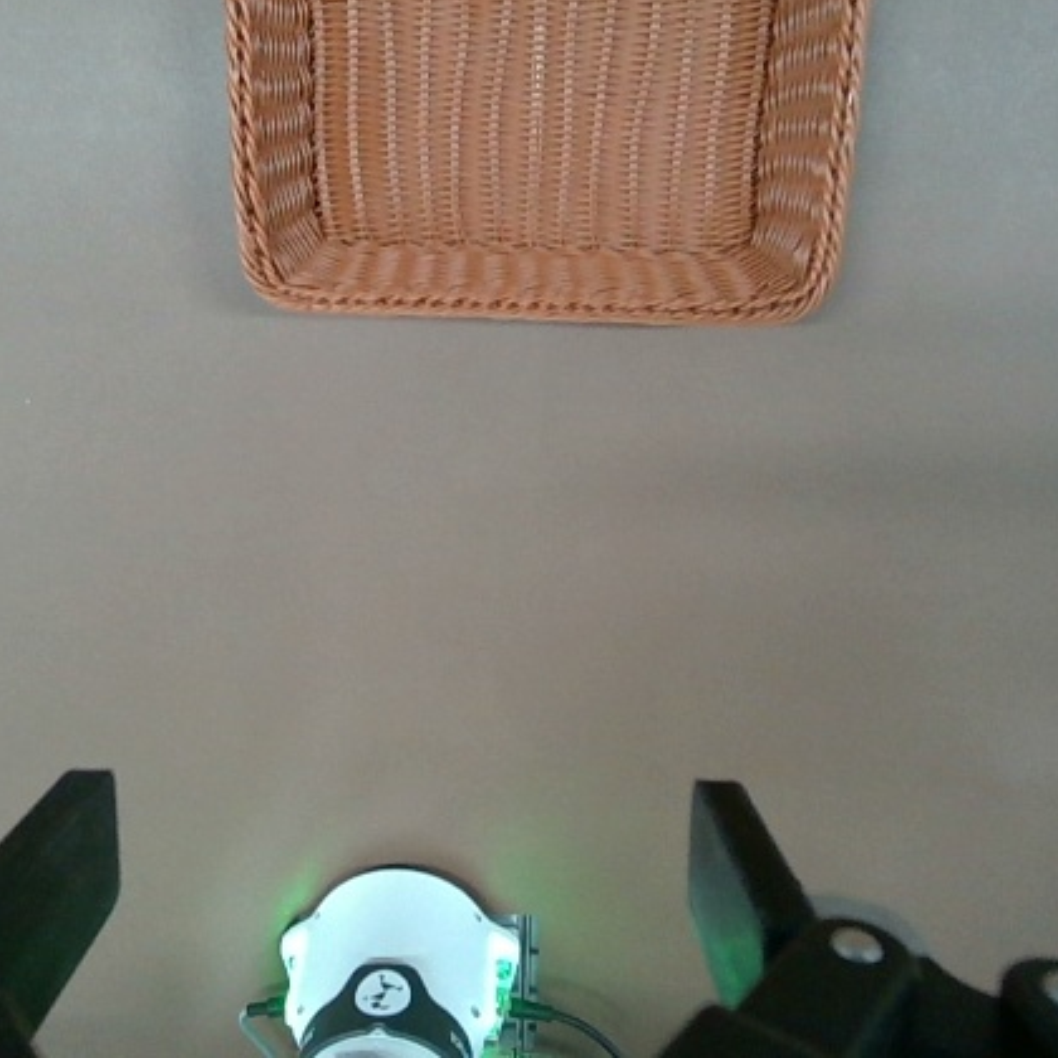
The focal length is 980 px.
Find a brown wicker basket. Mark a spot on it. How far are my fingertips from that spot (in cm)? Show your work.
Where the fingertips would meet: at (405, 833), depth ≈ 16.4 cm
Brown wicker basket: at (545, 81), depth ≈ 58.7 cm
Forward = object depth − fingertip depth = 58.7 − 16.4 = 42.3 cm
Right of the fingertips ≈ 5.8 cm
Down from the fingertips ≈ -29.3 cm
Total distance = √(forward² + right² + down²) = √(42.3² + 5.8² + (-29.3)²) = 51.8 cm
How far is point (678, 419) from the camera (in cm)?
64.8
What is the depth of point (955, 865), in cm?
74.2
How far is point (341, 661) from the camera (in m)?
0.706
